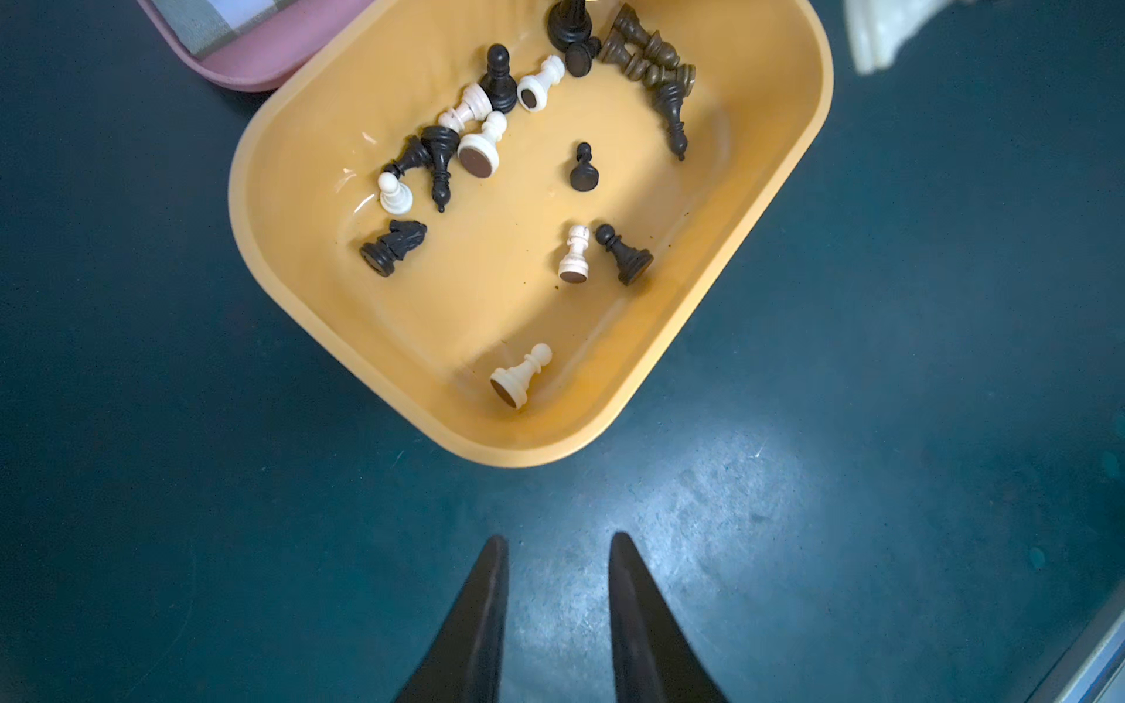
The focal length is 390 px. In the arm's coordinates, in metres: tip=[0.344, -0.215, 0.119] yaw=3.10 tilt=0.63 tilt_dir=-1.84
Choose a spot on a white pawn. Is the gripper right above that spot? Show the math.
White pawn: pixel (533, 86)
Going straight down, the gripper lands at: (523, 480)
Gap right in the picture ≈ 0.001 m
Gap up in the picture ≈ 0.190 m
Picture right, in the arm's axes = (cos(yaw), sin(yaw)) = (cos(3.10), sin(3.10)) = (-0.999, 0.042)
Picture up, in the arm's axes = (-sin(yaw), cos(yaw)) = (-0.042, -0.999)
Move = gap right × picture right + gap up × picture up = 0.001 × (-0.999, 0.042) + 0.190 × (-0.042, -0.999) = (-0.009, -0.190) m
Goal = tip + move = (0.344, -0.215) + (-0.009, -0.190) = (0.335, -0.405) m
Distance to move = √((-0.009)² + (-0.190)²) = 0.190 m
Lined up (within 0.02 m)? 0.190 ≥ 0.02, so no
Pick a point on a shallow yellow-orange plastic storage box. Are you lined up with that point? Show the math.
Shallow yellow-orange plastic storage box: pixel (423, 330)
Going straight down, the gripper lands at: (523, 480)
Gap right in the picture ≈ -0.051 m
Gap up in the picture ≈ 0.070 m
Picture right, in the arm's axes = (cos(yaw), sin(yaw)) = (cos(3.10), sin(3.10)) = (-0.999, 0.042)
Picture up, in the arm's axes = (-sin(yaw), cos(yaw)) = (-0.042, -0.999)
Move = gap right × picture right + gap up × picture up = -0.051 × (-0.999, 0.042) + 0.070 × (-0.042, -0.999) = (0.048, -0.072) m
Goal = tip + move = (0.344, -0.215) + (0.048, -0.072) = (0.392, -0.287) m
Distance to move = √(0.048² + (-0.072)²) = 0.087 m
Lined up (within 0.02 m)? 0.087 ≥ 0.02, so no
